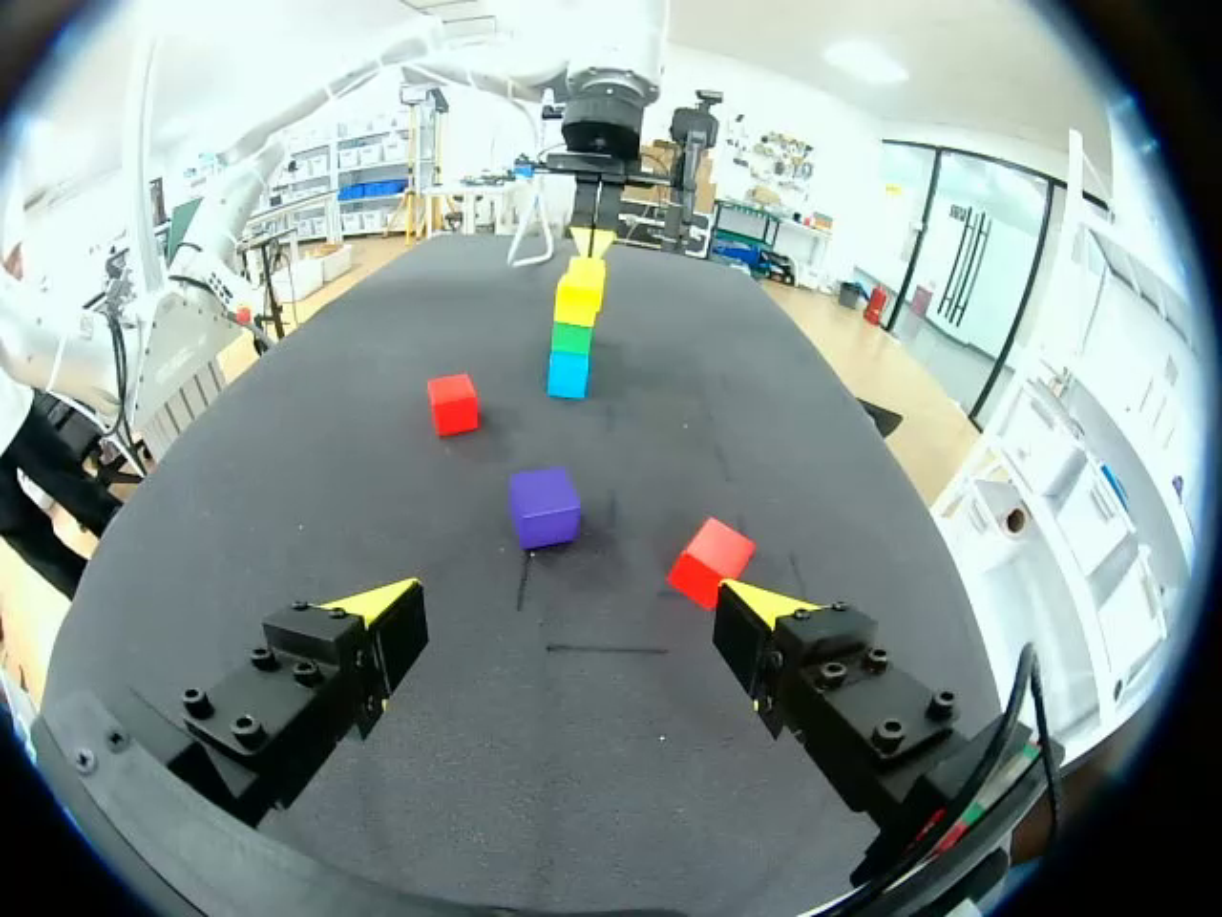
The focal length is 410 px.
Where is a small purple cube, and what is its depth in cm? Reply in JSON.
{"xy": [545, 505], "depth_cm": 19.7}
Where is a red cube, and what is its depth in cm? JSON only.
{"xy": [718, 553], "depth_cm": 18.3}
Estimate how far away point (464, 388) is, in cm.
26.6
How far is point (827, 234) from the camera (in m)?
3.475
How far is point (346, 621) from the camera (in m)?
0.067
